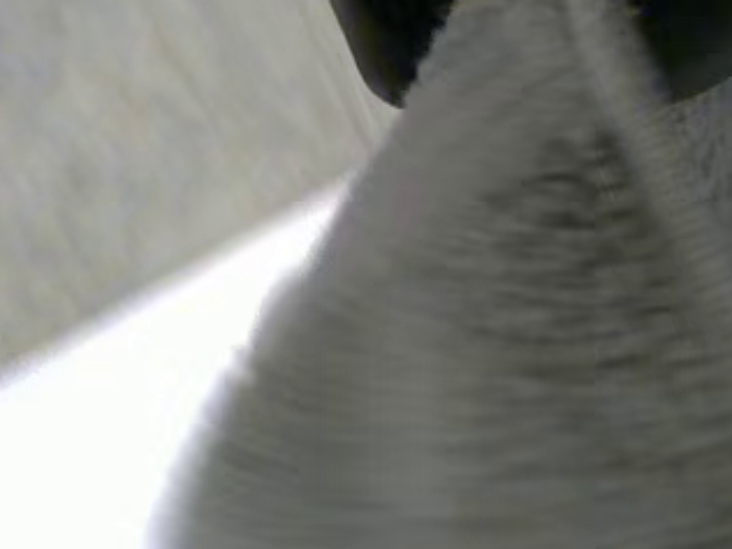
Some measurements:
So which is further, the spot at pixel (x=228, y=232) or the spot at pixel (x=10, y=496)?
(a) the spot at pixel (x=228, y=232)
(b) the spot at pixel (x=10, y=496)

a

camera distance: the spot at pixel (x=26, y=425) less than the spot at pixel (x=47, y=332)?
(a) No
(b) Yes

b

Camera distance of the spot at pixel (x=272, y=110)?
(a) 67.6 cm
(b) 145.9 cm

a

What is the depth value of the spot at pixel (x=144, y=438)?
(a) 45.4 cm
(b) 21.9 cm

a

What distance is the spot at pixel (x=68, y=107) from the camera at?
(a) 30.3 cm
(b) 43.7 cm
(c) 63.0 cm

c

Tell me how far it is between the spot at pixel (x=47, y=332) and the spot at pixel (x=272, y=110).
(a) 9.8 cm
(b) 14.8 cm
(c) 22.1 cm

c

